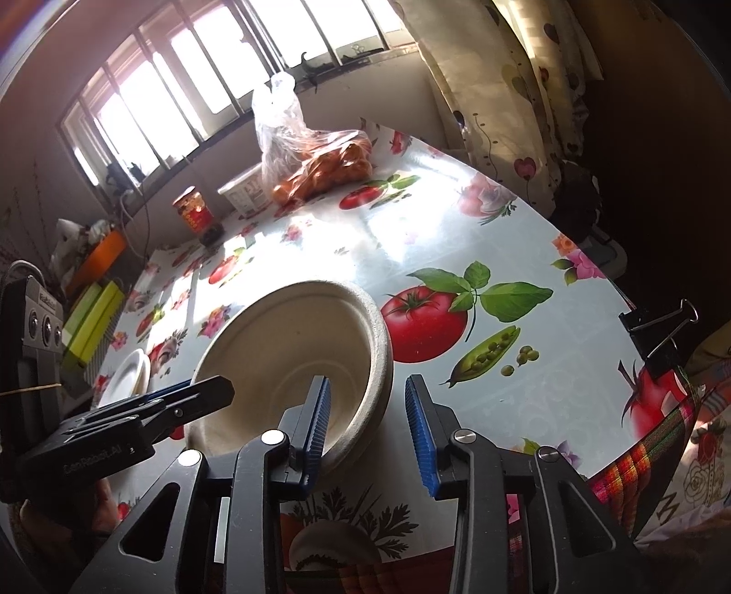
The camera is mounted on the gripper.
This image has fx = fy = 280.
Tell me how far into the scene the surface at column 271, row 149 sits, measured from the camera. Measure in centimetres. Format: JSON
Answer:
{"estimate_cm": 43.5}
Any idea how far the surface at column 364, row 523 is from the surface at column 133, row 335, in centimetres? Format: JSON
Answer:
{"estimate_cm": 60.3}
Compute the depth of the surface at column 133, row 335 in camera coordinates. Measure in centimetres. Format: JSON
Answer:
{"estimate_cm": 45.1}
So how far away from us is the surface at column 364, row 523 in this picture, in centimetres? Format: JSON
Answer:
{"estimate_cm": 11.8}
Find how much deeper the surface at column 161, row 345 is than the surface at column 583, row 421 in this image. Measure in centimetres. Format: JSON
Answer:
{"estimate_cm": 24.5}
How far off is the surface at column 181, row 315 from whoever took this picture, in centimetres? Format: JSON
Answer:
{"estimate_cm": 38.0}
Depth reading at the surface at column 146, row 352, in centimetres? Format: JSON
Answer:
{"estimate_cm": 36.1}
